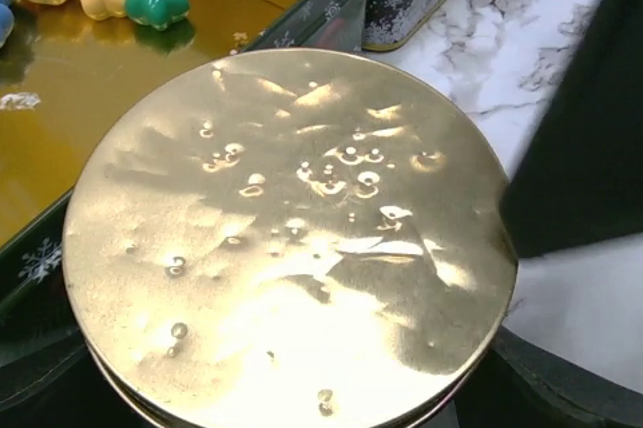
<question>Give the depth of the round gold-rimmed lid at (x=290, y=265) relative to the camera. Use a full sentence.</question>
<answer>By my estimate, the round gold-rimmed lid at (x=290, y=265) is 8.9 centimeters from the camera.</answer>
